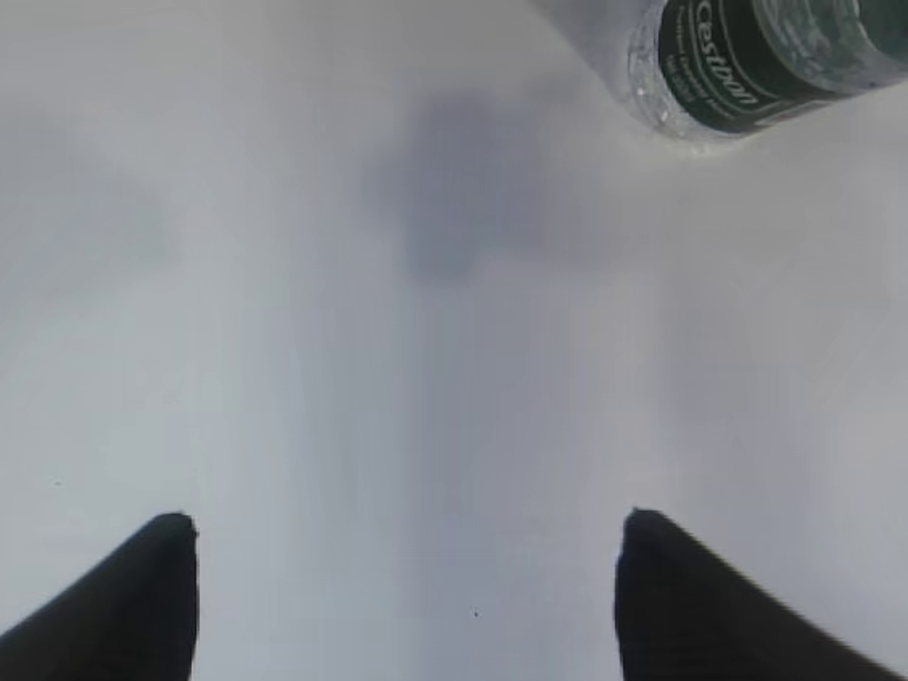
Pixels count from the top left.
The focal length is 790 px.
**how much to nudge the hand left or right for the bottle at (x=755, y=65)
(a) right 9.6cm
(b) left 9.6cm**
a

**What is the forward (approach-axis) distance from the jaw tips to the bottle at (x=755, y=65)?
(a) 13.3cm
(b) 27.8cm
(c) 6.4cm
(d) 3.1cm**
a

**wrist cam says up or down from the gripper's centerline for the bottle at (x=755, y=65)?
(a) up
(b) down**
a

